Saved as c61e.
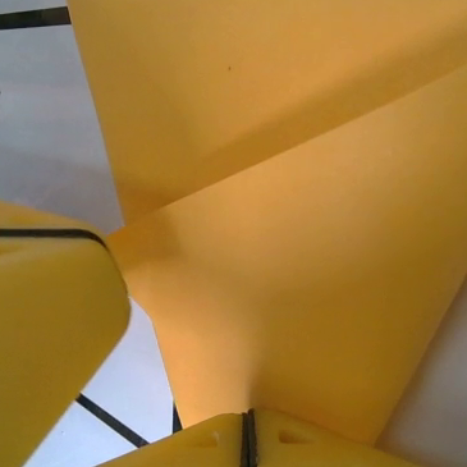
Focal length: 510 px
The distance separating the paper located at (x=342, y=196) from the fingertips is 1.9 inches.
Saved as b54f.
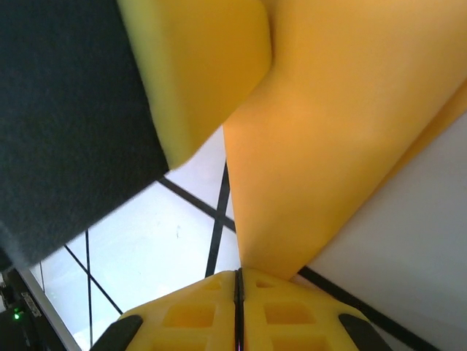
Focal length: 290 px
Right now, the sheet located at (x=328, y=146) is 2.1 inches from the gripper tips.
